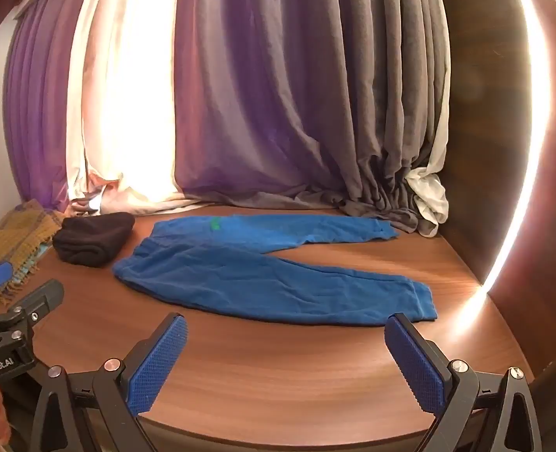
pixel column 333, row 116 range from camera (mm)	520
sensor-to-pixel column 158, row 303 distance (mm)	372
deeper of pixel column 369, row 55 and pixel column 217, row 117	pixel column 217, row 117
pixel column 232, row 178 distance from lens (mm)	677
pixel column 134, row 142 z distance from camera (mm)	617
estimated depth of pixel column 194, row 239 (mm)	539
